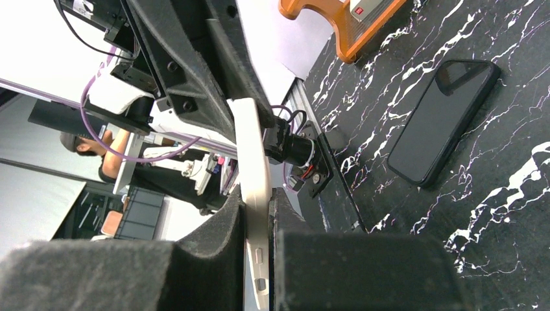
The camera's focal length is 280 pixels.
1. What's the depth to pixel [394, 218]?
0.352 m
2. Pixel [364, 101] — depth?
0.489 m
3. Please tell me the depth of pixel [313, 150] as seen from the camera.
0.573 m
